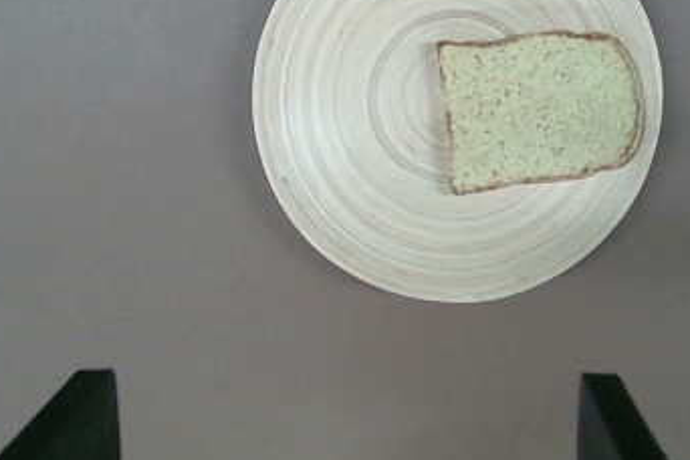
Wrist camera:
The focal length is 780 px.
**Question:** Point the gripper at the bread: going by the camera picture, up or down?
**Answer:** Up

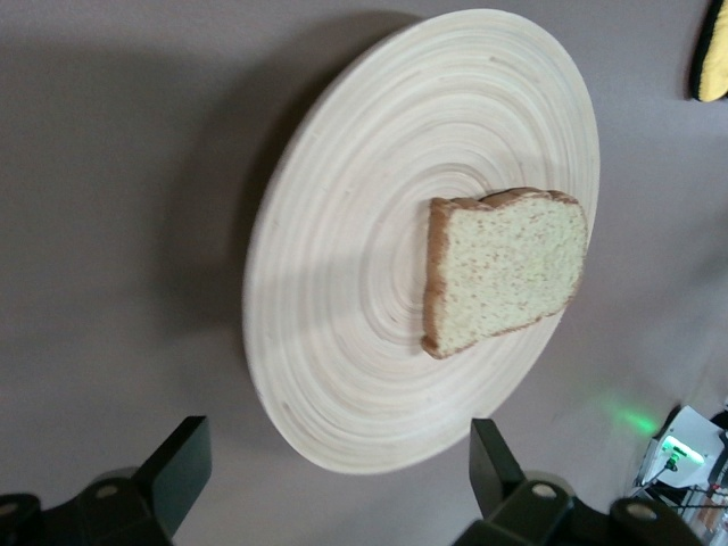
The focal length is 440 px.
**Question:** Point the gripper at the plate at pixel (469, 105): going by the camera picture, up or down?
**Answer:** Up

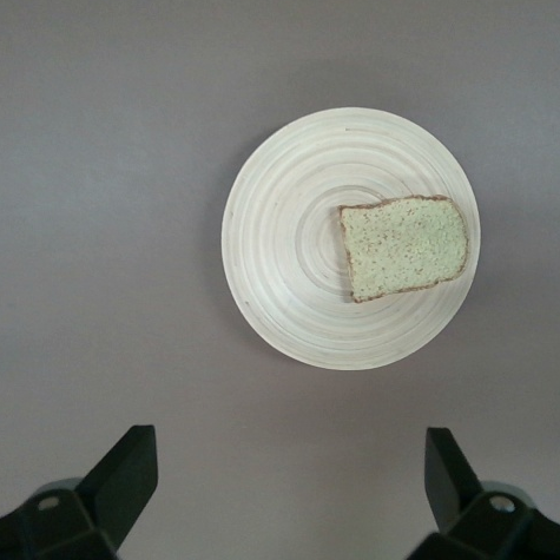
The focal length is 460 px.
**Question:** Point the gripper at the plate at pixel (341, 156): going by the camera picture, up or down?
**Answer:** Up

